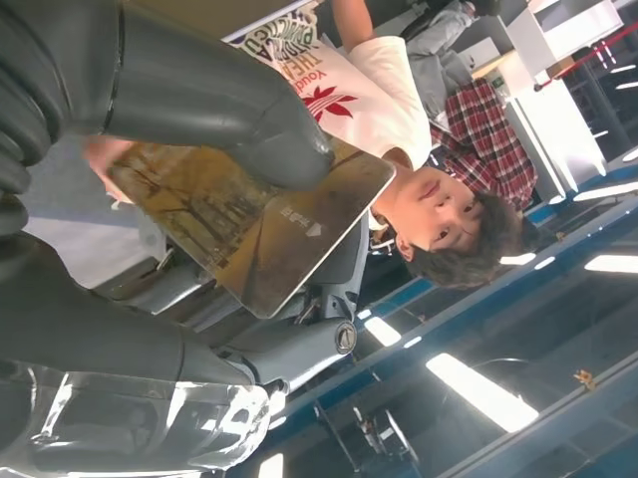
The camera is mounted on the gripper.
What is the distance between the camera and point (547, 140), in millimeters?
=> 4916 millimeters or so.
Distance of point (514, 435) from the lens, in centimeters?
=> 211.7 centimeters.
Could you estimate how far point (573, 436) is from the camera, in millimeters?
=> Looks like 2102 millimeters.
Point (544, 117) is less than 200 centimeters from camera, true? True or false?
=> false
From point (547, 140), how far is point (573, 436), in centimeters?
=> It comes to 377.4 centimeters.
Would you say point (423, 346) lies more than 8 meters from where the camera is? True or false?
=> false
